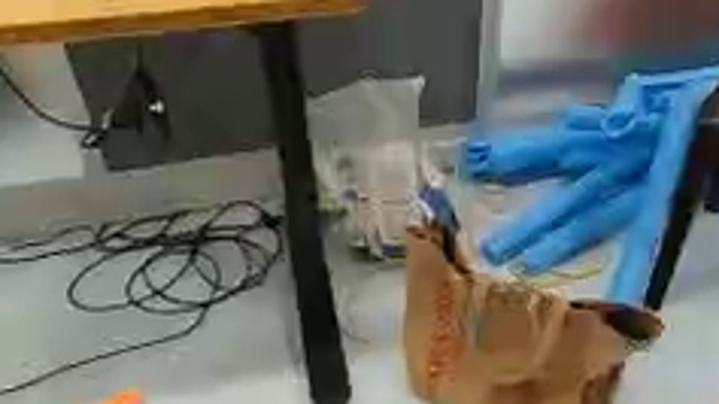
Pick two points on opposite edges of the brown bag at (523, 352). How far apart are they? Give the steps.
Actual size ≈ 34.6 cm
Edge pixels: (405, 302), (615, 392)
Apparent size = √((615 - 405)² + (392 - 302)²) = 228 px
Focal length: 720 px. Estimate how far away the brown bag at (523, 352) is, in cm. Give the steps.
Distance from the camera = focal length × actual size / apparent size = 720 × 34.6 / 228 = 109.3 cm
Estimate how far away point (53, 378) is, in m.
1.248
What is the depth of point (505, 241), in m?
1.476
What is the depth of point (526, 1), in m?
1.520
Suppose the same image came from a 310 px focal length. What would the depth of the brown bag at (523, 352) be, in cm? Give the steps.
Distance from the camera = focal length × actual size / apparent size = 310 × 34.6 / 228 = 47.0 cm
